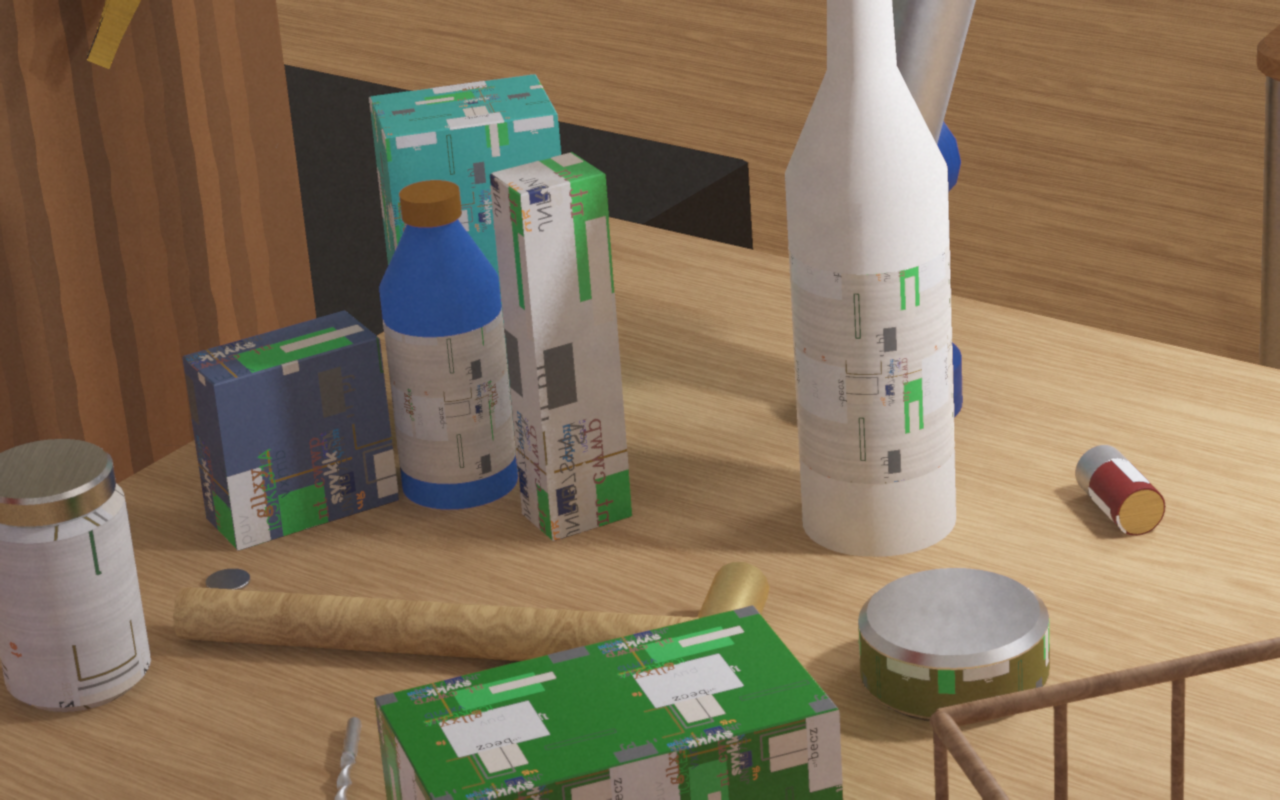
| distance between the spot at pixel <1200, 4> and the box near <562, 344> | 3.0 meters |
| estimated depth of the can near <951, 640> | 1.3 meters |
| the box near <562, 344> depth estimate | 1.5 meters |
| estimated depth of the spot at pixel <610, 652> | 1.3 meters |
